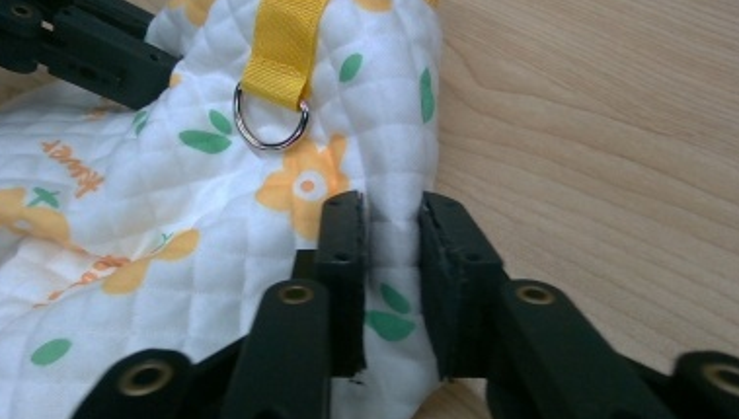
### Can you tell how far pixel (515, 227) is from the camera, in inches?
Around 5.0 inches.

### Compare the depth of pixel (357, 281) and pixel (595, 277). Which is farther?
I think pixel (595, 277).

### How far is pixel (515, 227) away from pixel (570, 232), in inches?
That's roughly 0.6 inches.

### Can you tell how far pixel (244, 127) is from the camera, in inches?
That's 4.6 inches.

